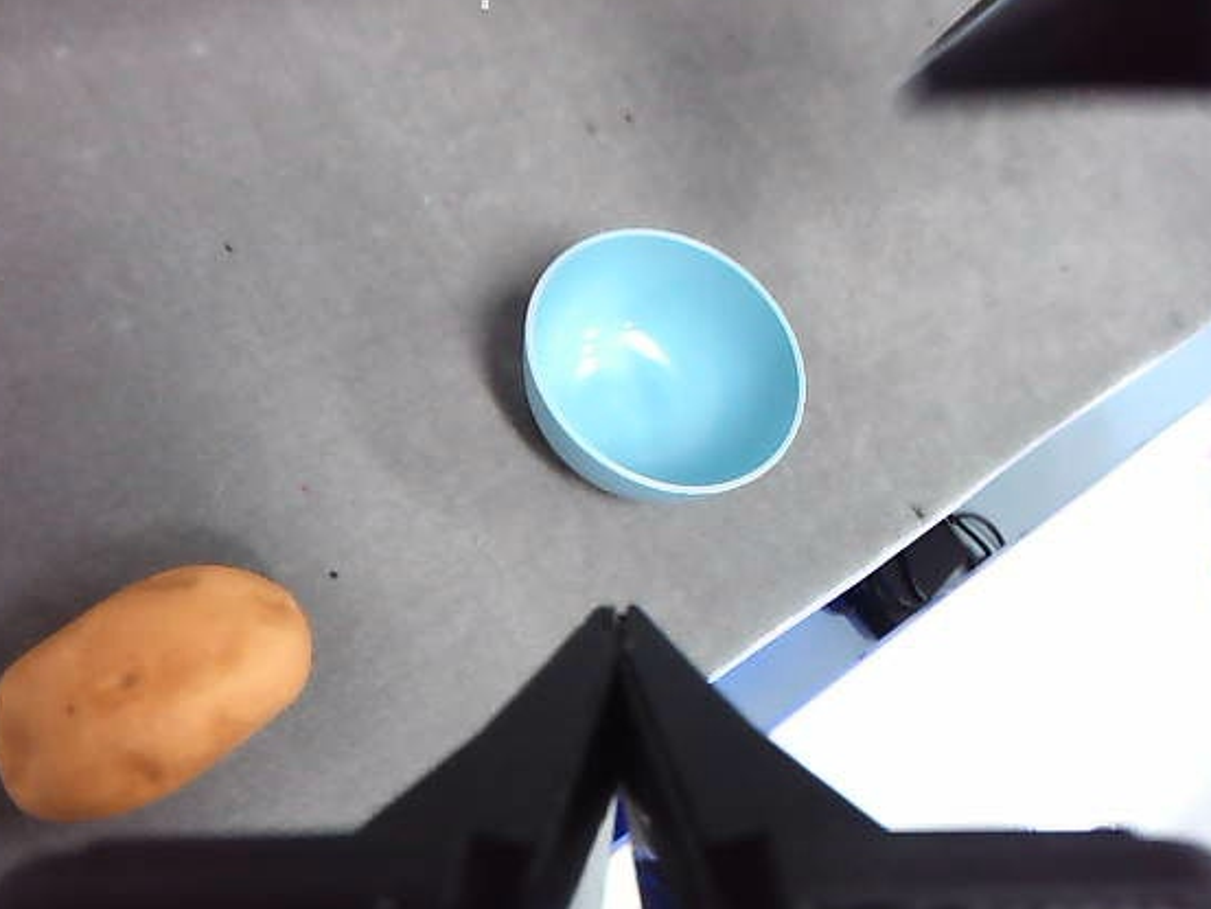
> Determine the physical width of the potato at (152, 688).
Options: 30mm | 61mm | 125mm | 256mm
61mm
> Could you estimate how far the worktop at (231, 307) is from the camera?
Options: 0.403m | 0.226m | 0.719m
0.403m
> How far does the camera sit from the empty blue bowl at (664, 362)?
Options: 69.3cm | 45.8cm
45.8cm
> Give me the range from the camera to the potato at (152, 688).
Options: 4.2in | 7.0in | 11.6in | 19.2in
11.6in
